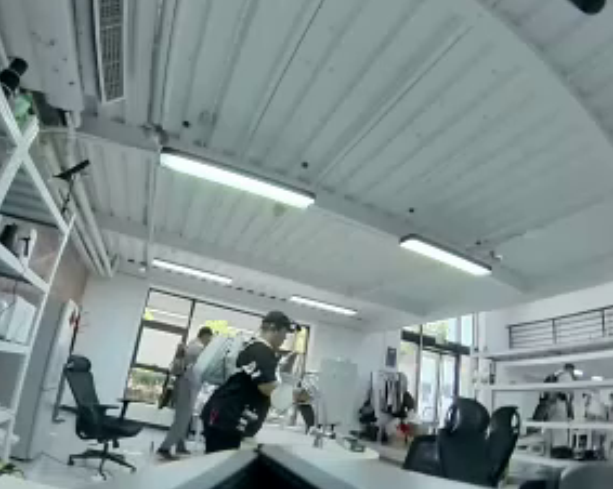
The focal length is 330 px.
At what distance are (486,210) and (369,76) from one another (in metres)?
1.90

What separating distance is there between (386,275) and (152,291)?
12.460 feet

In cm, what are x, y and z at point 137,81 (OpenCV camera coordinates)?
(-116.7, -121.3, 207.7)

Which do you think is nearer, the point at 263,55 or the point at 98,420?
the point at 263,55

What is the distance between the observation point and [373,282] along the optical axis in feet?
16.50

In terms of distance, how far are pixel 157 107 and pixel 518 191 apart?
312.1 cm

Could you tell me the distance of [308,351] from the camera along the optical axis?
5.15 meters

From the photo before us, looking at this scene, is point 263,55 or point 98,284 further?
point 98,284

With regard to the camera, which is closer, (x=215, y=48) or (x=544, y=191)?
(x=215, y=48)

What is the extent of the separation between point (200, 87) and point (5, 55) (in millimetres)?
1259

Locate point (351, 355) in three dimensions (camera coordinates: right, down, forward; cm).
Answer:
(80.0, 187.1, 534.8)

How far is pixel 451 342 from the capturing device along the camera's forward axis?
544.8 centimetres

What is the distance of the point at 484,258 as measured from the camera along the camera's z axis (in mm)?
3924

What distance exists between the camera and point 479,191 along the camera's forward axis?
9.433 feet

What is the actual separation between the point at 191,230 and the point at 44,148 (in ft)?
7.32

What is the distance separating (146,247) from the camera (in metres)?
4.64

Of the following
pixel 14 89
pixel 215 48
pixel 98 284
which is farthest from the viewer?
pixel 98 284

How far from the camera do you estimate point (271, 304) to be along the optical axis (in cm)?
548.9

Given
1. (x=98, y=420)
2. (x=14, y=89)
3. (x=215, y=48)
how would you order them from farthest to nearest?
1. (x=98, y=420)
2. (x=215, y=48)
3. (x=14, y=89)

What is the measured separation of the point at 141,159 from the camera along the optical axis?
2.87 m

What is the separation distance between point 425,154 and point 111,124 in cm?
251.9

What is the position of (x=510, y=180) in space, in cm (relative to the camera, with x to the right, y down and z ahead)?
(175.6, -57.9, 267.4)

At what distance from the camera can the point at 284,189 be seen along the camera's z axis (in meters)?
2.51
